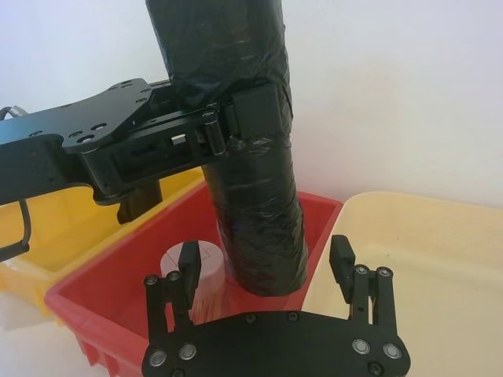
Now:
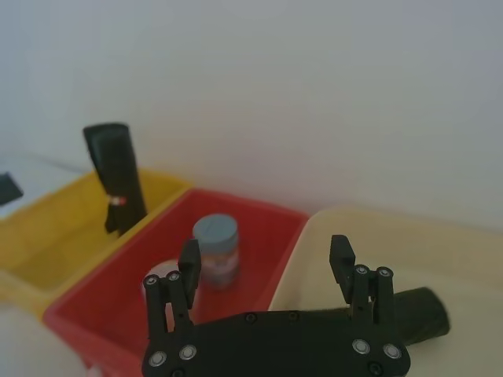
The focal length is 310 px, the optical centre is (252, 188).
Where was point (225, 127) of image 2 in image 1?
hidden
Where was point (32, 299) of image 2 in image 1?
[33, 281]
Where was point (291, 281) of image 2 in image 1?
[326, 269]
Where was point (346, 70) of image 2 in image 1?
[387, 36]
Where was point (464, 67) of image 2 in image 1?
out of view
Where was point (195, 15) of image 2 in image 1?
out of view
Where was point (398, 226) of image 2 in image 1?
[445, 213]
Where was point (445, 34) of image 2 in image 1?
out of view
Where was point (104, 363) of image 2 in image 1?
[111, 350]
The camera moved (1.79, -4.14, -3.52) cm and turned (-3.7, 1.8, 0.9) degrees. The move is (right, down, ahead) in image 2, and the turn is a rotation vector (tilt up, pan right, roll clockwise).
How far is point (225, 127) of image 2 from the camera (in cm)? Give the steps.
Same point in image 1: hidden, so can't triangulate
Depth ≈ 42.0 cm
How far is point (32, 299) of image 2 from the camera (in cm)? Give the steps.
Same point in image 1: (33, 281)
Lens distortion: small
Without the rotation = (33, 281) rotated by (3.7, -1.8, -0.9) degrees = (23, 265)
Parallax in y = 265 - 299 = -34 px
Pixels from centre = 265 - 188 = 77 px
Depth = (focal length * move down - pixels from centre * move ahead) / parallax = (310 * (-4.14) - 77 * (-3.52)) / (-34) = (-1283.4 - (-271.04)) / (-34) = -1012.36 / (-34) = 29.8 cm
